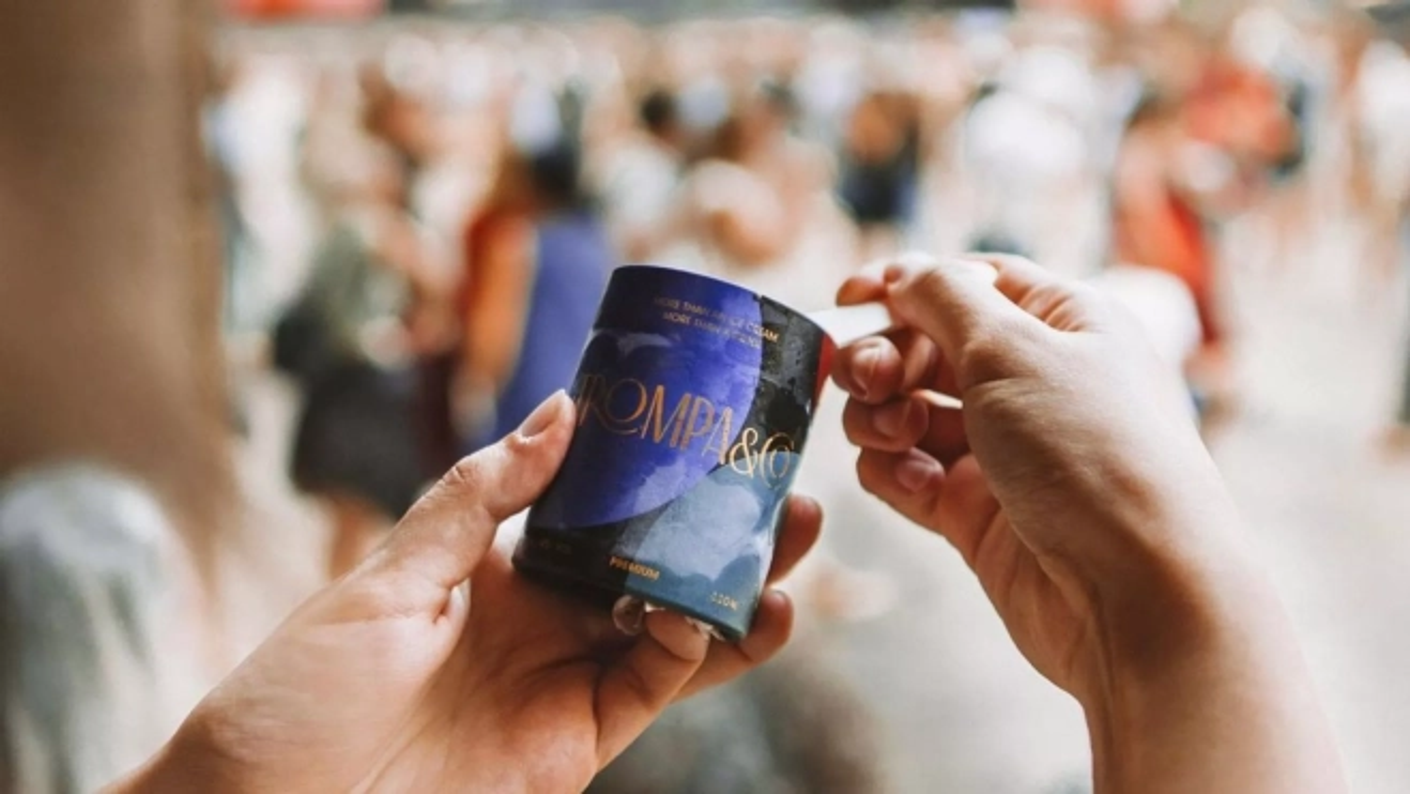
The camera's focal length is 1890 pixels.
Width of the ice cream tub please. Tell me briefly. I'd estimate 0.053 m.
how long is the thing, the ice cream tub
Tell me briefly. I'd put the ice cream tub at 0.077 m.
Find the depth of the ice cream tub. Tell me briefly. That's 0.443 m.
